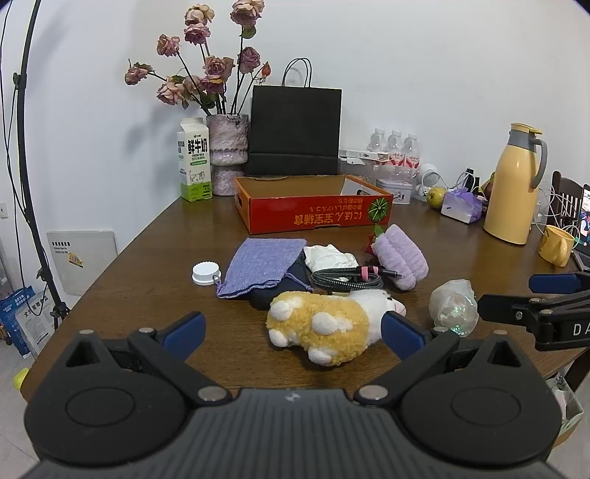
Query: In a horizontally flipped copy of this photo, which side would the yellow thermos jug be on compared with the white bottle cap at (205,273), right or left?
Result: left
Query: If you trim the photo inward from its right edge, which gets cut off first, the white bottle cap at (205,273) or the yellow-and-white plush toy?
Result: the yellow-and-white plush toy
Query: A point further along the ray from the yellow thermos jug past the yellow-and-white plush toy lies on which side of the yellow-and-white plush toy, left or right?
Result: left
Query: In a coordinate system for this image where y increases upward, would the yellow thermos jug get a lower y value than the yellow-and-white plush toy?
Result: no
Query: If a depth cutoff kept only the closer of the yellow thermos jug and the yellow-and-white plush toy, would the yellow thermos jug be kept?
Result: no
Query: Reading the image from its top edge downward, does the yellow-and-white plush toy come before the yellow thermos jug?
Result: no
